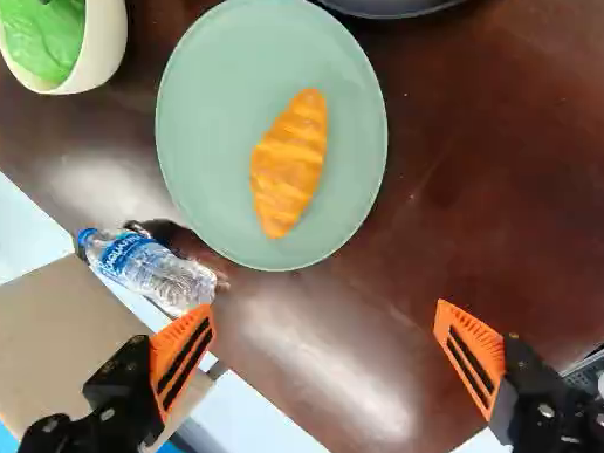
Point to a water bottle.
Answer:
(156, 270)

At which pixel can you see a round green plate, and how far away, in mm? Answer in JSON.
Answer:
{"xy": [203, 125], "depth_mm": 317}

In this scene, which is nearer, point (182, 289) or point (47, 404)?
point (182, 289)

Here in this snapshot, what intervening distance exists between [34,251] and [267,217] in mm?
2329

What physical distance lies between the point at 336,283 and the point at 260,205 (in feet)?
0.384

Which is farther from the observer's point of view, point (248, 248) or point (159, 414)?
point (248, 248)

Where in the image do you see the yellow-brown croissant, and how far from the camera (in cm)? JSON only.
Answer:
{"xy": [288, 163], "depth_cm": 24.7}

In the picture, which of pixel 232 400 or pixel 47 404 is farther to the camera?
pixel 232 400

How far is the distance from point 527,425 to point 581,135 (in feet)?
0.716

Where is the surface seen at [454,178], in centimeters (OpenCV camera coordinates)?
(13.3, -4.2, 23.6)

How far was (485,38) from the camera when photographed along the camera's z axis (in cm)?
20.8

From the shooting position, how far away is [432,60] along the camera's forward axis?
22.6 centimetres

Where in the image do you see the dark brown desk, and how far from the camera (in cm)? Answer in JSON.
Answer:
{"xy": [499, 148], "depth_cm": 21.8}

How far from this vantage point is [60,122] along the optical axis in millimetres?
414

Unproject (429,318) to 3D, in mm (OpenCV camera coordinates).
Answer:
(129, 93, 269)

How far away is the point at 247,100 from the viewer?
0.954ft

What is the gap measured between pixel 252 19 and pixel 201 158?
144mm

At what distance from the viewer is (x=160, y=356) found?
13.0 cm

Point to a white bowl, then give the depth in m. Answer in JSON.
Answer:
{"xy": [110, 25], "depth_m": 0.297}

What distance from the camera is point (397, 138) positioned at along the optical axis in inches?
9.82

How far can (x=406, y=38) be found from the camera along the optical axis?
0.231m

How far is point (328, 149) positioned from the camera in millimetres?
269
